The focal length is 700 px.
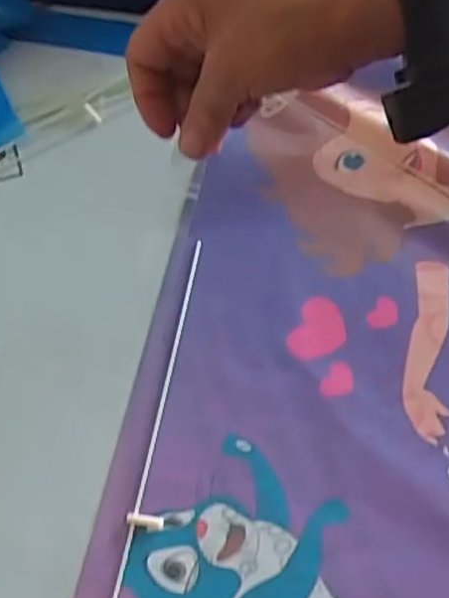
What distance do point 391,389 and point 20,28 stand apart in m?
0.383

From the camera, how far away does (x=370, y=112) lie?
19.35 inches

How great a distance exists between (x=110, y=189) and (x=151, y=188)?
0.030 m

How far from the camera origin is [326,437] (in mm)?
364

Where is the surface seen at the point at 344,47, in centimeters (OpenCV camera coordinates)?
(5.6, -11.7, 32.8)

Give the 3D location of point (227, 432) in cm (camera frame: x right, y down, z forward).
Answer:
(0.2, 7.0, 37.0)

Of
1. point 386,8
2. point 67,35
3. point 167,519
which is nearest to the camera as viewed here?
point 386,8

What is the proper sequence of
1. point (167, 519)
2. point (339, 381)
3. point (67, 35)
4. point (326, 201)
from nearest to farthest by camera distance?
point (167, 519)
point (339, 381)
point (326, 201)
point (67, 35)

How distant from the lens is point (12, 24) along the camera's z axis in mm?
539

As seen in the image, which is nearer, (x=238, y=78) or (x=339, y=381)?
(x=238, y=78)

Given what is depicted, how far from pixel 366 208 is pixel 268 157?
2.95 inches

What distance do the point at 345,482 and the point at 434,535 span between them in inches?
1.98

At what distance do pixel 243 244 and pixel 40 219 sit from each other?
133 millimetres

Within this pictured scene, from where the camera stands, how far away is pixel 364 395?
0.377 m

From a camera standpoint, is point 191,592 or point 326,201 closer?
point 191,592

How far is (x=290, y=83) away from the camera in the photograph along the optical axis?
34.0 cm

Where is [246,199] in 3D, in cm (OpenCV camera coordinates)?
(1.5, -6.4, 45.6)

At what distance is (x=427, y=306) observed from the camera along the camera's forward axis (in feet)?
1.335

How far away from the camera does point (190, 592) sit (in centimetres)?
32.7

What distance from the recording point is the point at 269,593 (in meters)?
0.324

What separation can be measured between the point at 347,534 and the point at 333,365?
93mm

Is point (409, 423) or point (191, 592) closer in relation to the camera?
point (191, 592)

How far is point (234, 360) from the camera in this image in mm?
394
